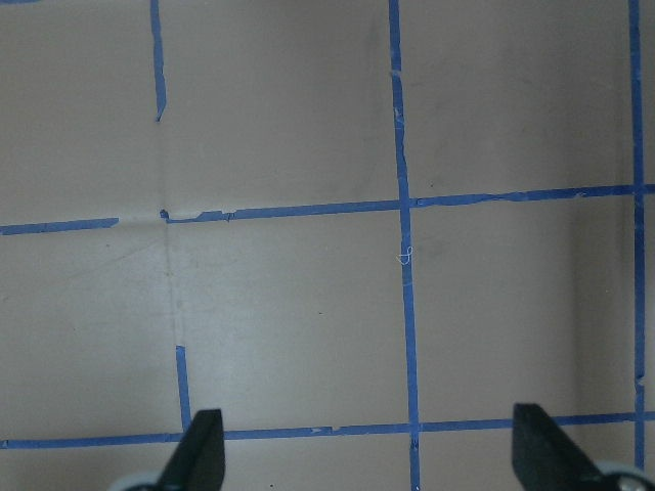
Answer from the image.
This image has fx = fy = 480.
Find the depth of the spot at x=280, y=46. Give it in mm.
About 479mm.
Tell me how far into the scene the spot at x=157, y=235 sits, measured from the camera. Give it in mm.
About 497mm.
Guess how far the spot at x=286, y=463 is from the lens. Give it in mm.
About 513mm.
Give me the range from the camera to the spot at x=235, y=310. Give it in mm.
About 502mm.
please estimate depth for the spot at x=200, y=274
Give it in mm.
About 500mm.
